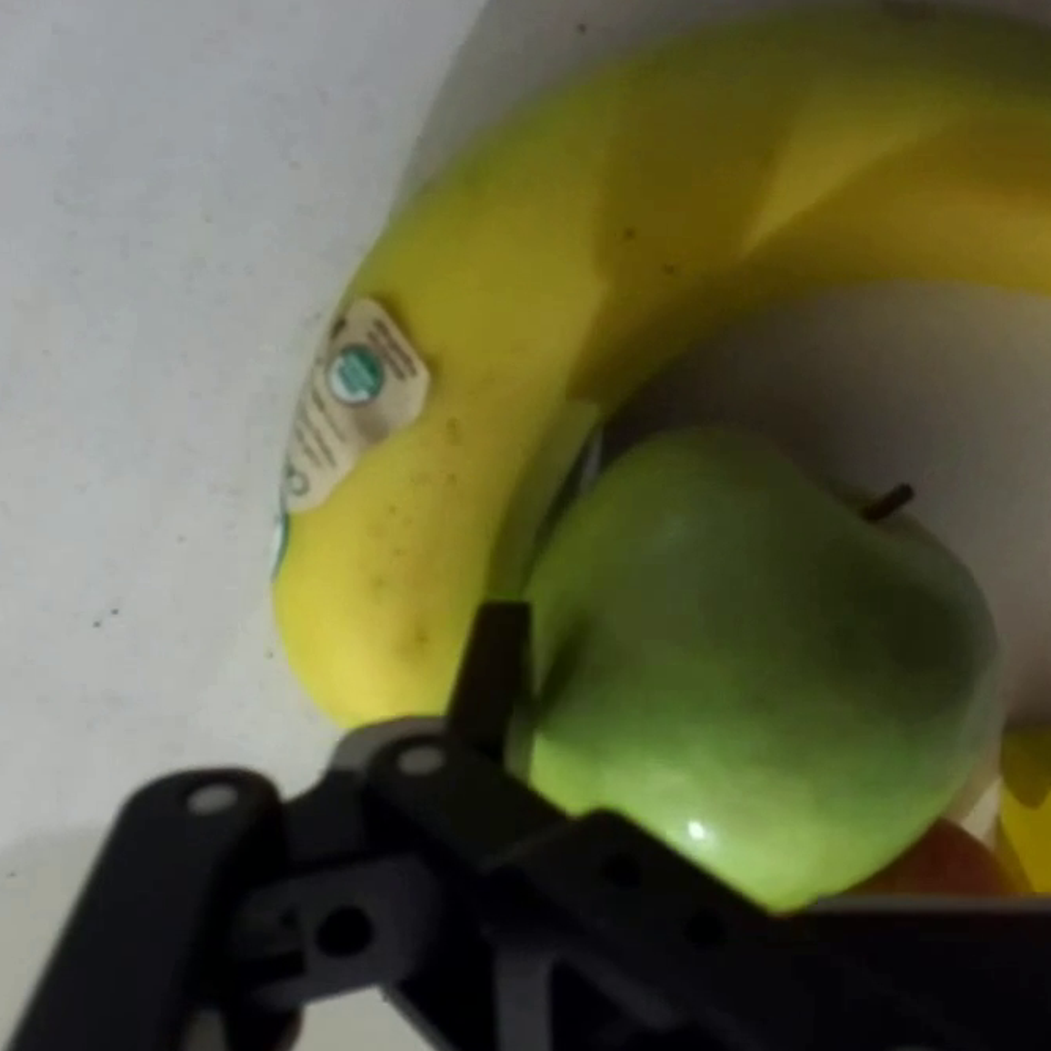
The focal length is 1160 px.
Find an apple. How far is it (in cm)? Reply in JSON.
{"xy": [766, 649], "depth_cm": 15.4}
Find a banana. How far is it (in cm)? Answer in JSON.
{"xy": [872, 142], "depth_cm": 16.1}
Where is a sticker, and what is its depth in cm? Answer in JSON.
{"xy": [367, 378], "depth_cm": 15.5}
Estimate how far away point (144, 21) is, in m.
0.165
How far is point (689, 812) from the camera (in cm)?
15.4
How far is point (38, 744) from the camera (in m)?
0.191
